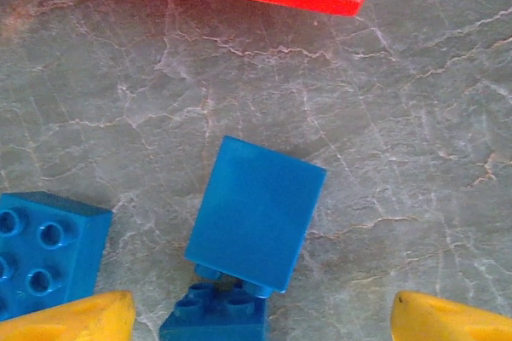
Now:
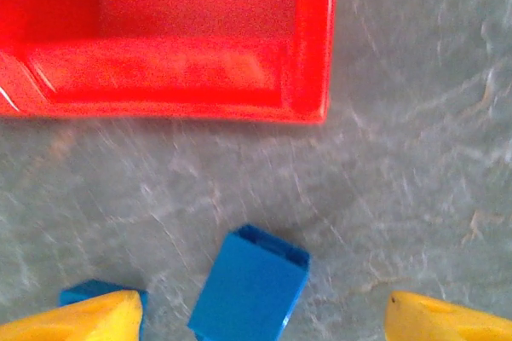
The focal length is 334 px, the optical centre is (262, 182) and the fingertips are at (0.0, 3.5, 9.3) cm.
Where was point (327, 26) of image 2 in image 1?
out of view
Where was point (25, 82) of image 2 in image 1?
out of view
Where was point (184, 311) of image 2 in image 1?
[155, 237]
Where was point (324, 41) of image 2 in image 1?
out of view
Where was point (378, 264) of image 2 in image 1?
[384, 200]
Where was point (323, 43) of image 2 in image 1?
out of view
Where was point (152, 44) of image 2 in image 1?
out of view
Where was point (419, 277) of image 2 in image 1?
[426, 217]
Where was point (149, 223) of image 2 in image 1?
[123, 131]
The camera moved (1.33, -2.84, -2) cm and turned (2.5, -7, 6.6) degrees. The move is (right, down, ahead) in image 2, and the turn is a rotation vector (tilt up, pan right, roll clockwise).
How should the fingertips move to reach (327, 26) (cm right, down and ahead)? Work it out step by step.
Match in image 1: out of view, so can't triangulate
Depth by eye ≈ 9.0 cm
Right of the camera = (x - centre x) × depth / focal length = (327 - 262) × 9.0 / 334 = 1.8 cm
Down from the camera = (y - centre y) × depth / focal length = (26 - 182) × 9.0 / 334 = -4.2 cm
From the fingertips = (right, down, depth) - fingertips = (1.8, -4.2, 9.0) - (0.0, 3.5, 9.3) = (1.8, -7.7, -0.3) cm
Is that point where the fingertips would close? no
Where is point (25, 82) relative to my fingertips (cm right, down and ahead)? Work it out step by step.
Match in image 1: out of view, so can't triangulate
Depth by eye ≈ 12.0 cm
Right of the camera = (x - centre x) × depth / focal length = (25 - 262) × 12.0 / 334 = -8.5 cm
Down from the camera = (y - centre y) × depth / focal length = (82 - 182) × 12.0 / 334 = -3.6 cm
From the fingertips = (right, down, depth) - fingertips = (-8.5, -3.6, 12.0) - (0.0, 3.5, 9.3) = (-8.5, -7.1, 2.7) cm
Is that point where the fingertips would close? no
